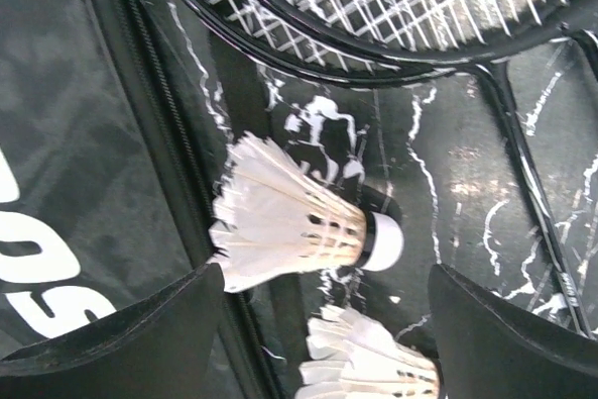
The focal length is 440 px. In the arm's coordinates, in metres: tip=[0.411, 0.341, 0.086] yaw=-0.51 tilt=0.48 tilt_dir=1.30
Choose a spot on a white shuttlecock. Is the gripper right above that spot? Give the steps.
White shuttlecock: at (288, 230)
Where the gripper would land: (334, 238)
Error right in the picture: about -0.016 m
Error up in the picture: about 0.007 m
Picture right, in the arm's axes = (cos(yaw), sin(yaw)) = (cos(-0.51), sin(-0.51)) = (0.873, -0.488)
Picture up, in the arm's axes = (-sin(yaw), cos(yaw)) = (0.488, 0.873)
Move = error right * picture right + error up * picture up = -0.016 * (0.873, -0.488) + 0.007 * (0.488, 0.873) = (-0.011, 0.014) m
Goal = tip + move = (0.411, 0.341) + (-0.011, 0.014) = (0.400, 0.355) m
Length of the move = sqrt((-0.011)^2 + 0.014^2) = 0.018 m
Lined up (within 0.02 m)? 0.018 < 0.02, so yes
